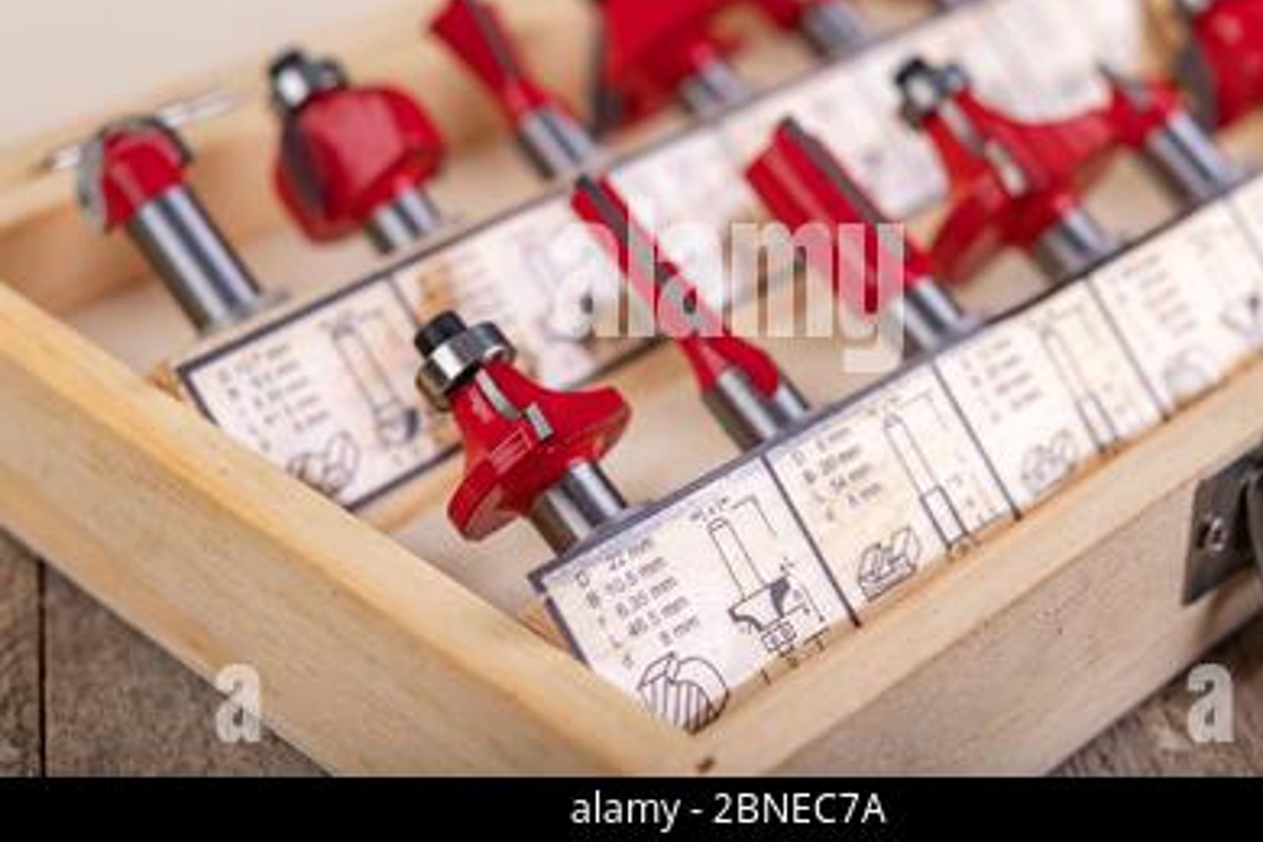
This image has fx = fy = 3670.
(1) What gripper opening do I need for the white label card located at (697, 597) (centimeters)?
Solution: ~3.2 centimetres.
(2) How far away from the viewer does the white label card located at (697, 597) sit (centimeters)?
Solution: ~45.4 centimetres.
